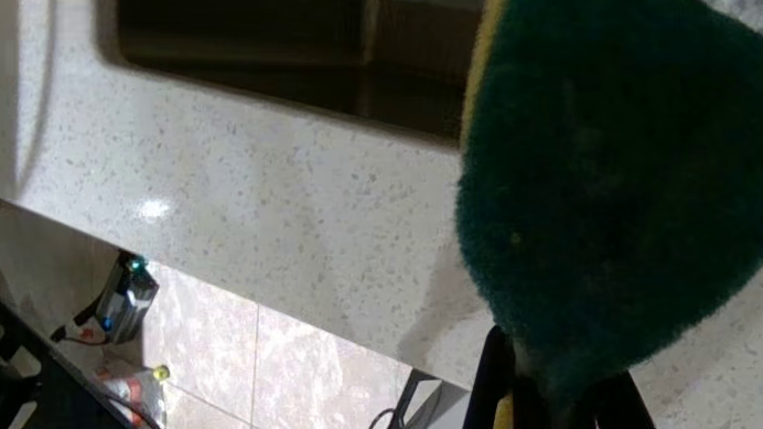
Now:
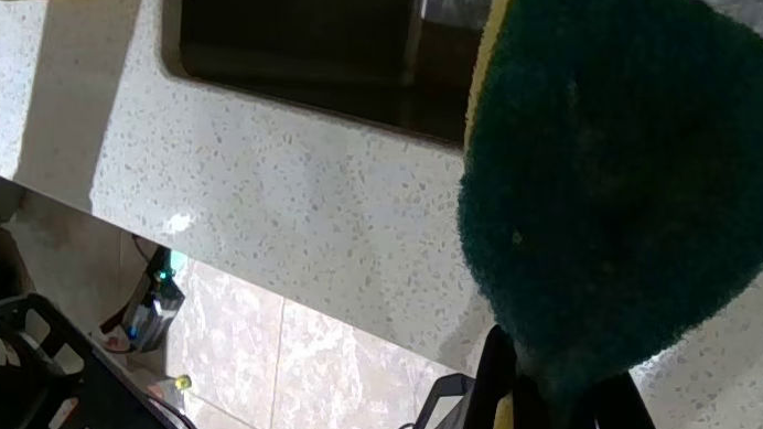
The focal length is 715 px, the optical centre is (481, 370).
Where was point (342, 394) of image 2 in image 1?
[322, 380]
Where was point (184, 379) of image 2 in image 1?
[162, 370]
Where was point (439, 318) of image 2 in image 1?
[396, 314]
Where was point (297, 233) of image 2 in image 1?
[246, 228]
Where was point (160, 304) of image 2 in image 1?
[134, 294]
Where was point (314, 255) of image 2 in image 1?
[265, 251]
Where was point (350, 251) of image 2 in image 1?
[301, 247]
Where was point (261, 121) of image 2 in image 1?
[203, 111]
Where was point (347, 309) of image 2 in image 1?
[302, 307]
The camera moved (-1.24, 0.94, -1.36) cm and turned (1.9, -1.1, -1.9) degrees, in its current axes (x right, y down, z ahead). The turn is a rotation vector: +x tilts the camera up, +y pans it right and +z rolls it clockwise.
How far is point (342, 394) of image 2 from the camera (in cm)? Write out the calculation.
Match in image 1: (322, 380)
Lens distortion: small
Corrected for the turn = (322, 380) rotated by (-1.9, 1.1, 1.9) degrees = (336, 399)
Parallax in x = 336 - 342 = -6 px, too small to triangulate
Depth ≈ 156.1 cm
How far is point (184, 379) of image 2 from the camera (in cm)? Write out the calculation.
Match in image 1: (162, 370)
Lens distortion: small
Corrected for the turn = (162, 370) rotated by (-1.9, 1.1, 1.9) degrees = (178, 383)
Parallax in x = 178 - 184 = -6 px, too small to triangulate
Depth ≈ 181.5 cm
